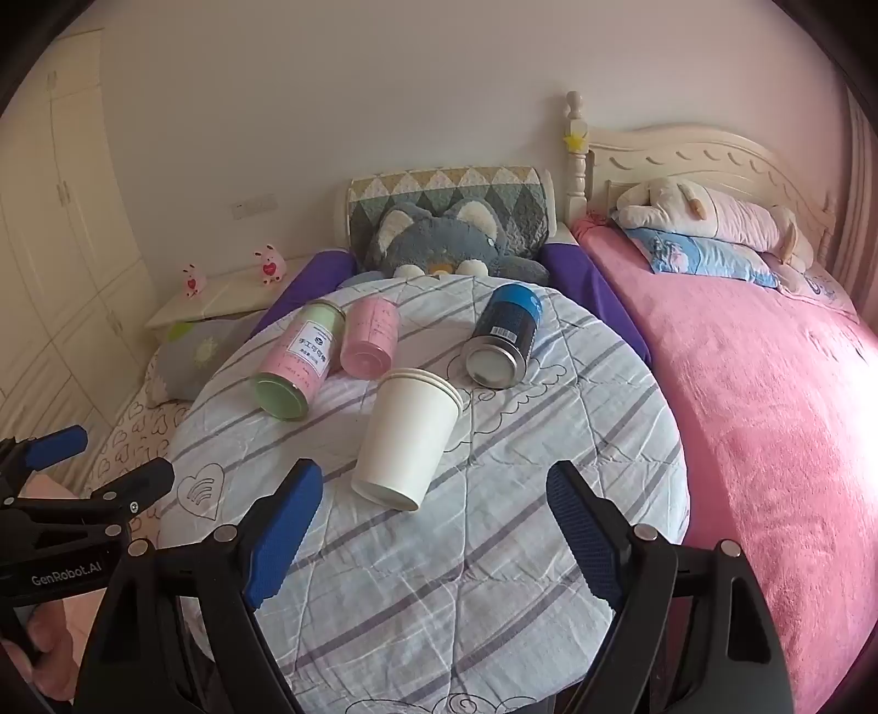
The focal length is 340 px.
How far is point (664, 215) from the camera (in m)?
0.81
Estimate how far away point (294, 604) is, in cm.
18.8
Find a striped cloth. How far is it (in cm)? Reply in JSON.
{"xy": [394, 611], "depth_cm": 18.5}
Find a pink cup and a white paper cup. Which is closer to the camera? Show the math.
Pink cup: pixel (373, 318), depth ≈ 34.5 cm
White paper cup: pixel (416, 412), depth ≈ 24.3 cm
Depths: 24.3 < 34.5
Closer: white paper cup
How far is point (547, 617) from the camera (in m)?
0.17
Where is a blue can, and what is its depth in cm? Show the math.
Pixel: (495, 355)
Edge pixels: (475, 326), (532, 345)
Span in pixels = √((532 − 475)² + (345 − 326)²) = 60 px
True span ≈ 5.7 cm
Depth = focal length × true span / span in pixels = 340 × 5.7 / 60 = 32.3 cm
